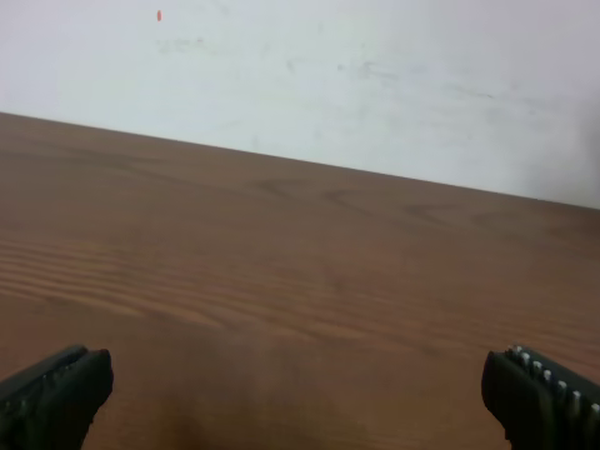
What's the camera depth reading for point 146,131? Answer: 602 mm
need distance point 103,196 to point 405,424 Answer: 378 mm
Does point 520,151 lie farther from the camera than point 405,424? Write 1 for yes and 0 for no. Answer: 1
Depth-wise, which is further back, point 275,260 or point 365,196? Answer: Point 365,196
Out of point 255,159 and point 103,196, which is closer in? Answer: Point 103,196
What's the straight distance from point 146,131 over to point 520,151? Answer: 558 mm
